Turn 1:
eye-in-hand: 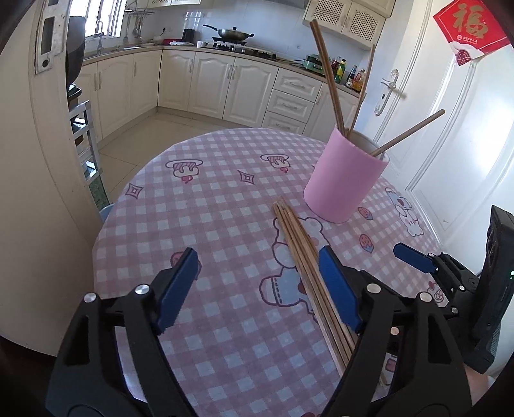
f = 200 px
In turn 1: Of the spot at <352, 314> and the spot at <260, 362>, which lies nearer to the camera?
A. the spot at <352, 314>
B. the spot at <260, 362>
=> A.
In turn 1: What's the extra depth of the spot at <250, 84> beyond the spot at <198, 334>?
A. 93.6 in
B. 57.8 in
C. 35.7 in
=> B.
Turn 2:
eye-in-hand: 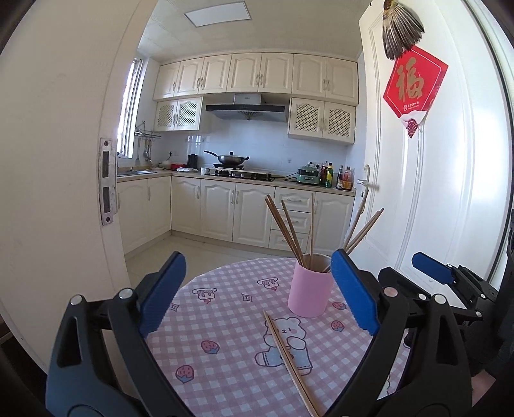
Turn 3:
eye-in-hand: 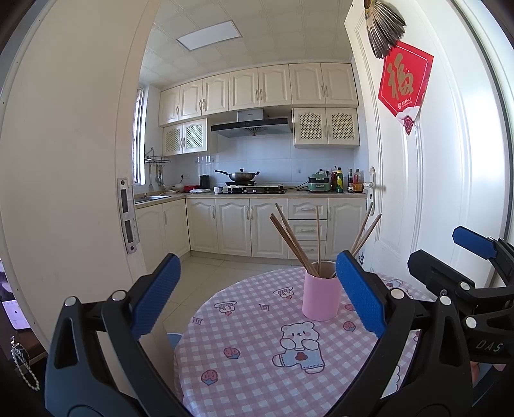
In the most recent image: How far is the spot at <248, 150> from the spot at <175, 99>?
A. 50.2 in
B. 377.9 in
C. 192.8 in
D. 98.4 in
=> A.
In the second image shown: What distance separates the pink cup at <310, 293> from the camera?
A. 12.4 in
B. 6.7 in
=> A.
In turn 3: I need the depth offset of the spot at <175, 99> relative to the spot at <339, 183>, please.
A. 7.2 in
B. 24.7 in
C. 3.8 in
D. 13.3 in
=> D.
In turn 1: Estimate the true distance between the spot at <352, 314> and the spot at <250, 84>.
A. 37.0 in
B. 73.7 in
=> B.
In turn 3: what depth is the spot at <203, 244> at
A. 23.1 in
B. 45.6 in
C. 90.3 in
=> C.
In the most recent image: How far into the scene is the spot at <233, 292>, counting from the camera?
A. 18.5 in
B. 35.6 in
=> A.
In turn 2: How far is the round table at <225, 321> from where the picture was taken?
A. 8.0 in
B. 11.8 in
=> B.
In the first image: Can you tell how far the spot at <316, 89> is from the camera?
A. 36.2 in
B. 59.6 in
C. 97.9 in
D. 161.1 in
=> B.
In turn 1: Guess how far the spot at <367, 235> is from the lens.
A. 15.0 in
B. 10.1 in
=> B.
